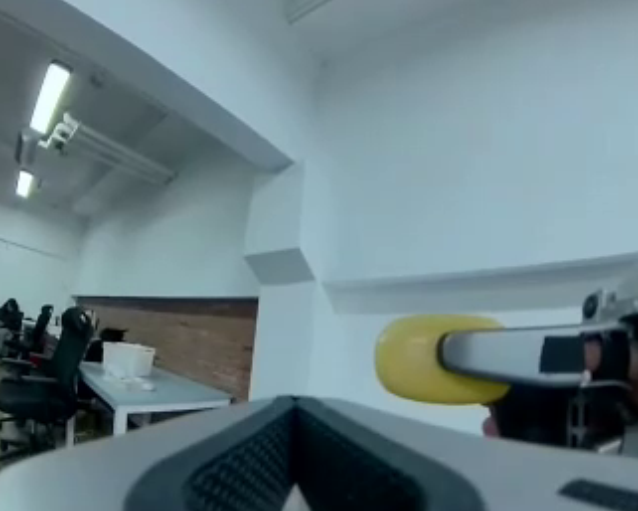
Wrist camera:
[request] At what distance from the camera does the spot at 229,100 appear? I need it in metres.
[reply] In this image, the depth of the spot at 229,100 is roughly 1.25 metres.
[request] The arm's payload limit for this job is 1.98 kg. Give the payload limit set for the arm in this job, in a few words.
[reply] 1.98 kg
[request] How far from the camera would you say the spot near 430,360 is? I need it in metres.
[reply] The camera depth at the spot near 430,360 is 0.16 metres.
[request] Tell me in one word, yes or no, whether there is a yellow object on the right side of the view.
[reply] Yes
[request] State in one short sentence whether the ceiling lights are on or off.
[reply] The ceiling lights are on.
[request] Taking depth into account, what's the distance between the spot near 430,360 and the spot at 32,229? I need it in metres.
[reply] The actual distance between the spot near 430,360 and the spot at 32,229 is close to 6.72 metres.
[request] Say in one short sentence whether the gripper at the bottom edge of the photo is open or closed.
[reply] The gripper looks closed, with its fingers meeting in the middle.
